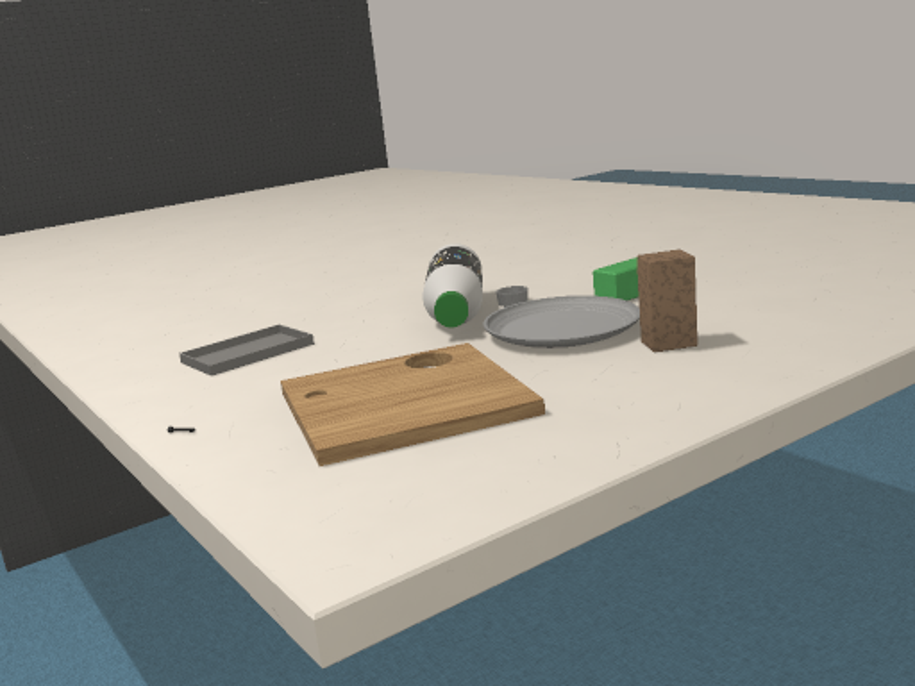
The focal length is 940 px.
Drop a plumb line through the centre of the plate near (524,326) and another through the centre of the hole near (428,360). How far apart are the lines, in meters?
0.140
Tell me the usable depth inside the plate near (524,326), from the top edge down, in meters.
0.010
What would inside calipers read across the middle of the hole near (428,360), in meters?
0.039
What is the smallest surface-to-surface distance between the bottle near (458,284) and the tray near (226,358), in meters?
0.105
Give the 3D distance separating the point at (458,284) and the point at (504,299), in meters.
0.089
